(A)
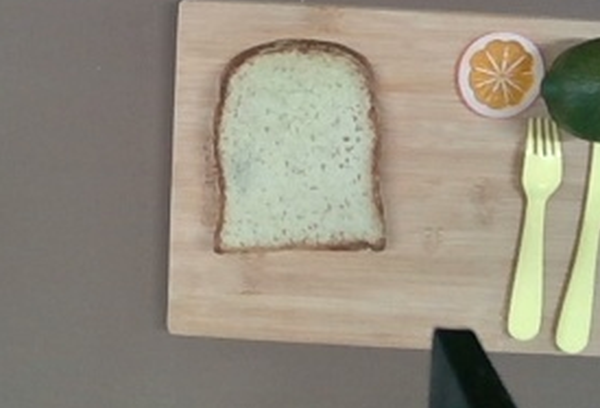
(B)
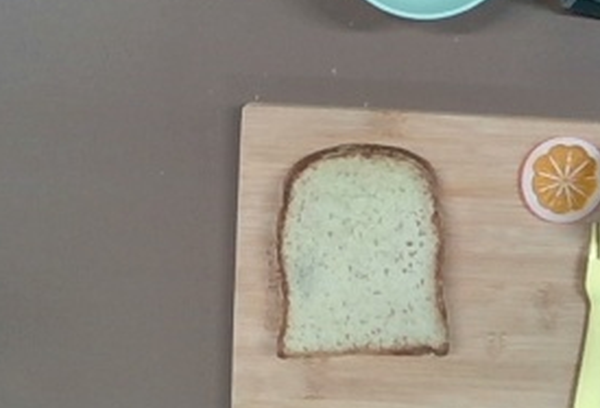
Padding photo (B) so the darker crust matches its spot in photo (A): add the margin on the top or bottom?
Bottom.
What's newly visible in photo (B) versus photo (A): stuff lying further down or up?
Up.
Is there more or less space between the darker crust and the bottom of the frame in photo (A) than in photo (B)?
More.
